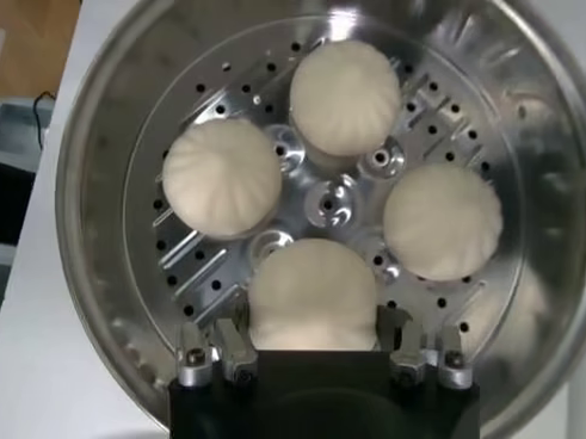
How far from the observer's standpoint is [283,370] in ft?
0.499

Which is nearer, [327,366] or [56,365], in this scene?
[327,366]

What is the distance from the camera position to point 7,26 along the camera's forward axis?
50.64 inches

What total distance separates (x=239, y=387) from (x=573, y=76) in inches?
9.13

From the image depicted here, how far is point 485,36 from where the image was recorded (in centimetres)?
23.9

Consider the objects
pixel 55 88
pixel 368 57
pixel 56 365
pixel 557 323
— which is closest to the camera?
pixel 557 323

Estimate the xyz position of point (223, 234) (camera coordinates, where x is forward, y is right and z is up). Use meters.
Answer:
(0.247, -0.043, -0.009)

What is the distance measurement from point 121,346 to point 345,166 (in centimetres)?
17.8

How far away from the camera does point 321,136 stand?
9.80 inches

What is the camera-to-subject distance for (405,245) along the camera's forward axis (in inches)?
9.74

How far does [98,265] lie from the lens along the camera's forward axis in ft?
0.702

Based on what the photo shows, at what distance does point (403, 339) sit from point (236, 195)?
125mm

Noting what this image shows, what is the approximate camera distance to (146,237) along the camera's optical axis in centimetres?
26.4

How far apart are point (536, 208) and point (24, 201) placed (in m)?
0.968

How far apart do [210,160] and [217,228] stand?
0.041m

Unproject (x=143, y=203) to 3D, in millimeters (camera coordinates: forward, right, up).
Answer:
(266, -100, 11)

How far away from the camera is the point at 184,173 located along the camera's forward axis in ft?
0.765

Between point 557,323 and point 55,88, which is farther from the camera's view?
point 55,88

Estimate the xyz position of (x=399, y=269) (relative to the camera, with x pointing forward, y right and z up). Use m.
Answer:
(0.273, 0.073, -0.034)

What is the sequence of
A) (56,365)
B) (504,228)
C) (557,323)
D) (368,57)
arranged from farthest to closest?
(56,365)
(504,228)
(368,57)
(557,323)

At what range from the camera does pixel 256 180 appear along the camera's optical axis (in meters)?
0.241

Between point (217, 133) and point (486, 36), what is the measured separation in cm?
17.2

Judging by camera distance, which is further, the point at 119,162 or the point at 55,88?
the point at 55,88
